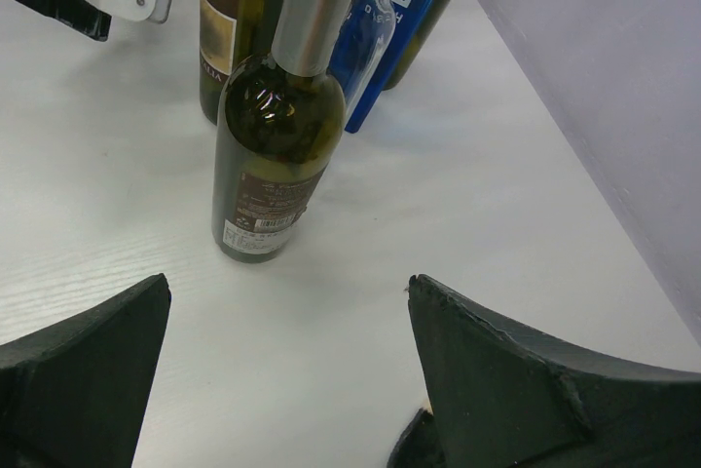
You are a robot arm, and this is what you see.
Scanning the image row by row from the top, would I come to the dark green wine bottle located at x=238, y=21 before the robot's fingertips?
yes
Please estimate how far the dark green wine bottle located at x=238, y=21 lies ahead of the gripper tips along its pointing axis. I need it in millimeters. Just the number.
242
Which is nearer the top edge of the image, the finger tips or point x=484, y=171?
point x=484, y=171
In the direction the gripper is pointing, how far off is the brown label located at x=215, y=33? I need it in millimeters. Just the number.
253
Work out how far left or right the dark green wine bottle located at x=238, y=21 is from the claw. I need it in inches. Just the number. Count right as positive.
-1.5
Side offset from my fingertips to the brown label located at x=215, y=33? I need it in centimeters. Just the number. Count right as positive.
-5.9
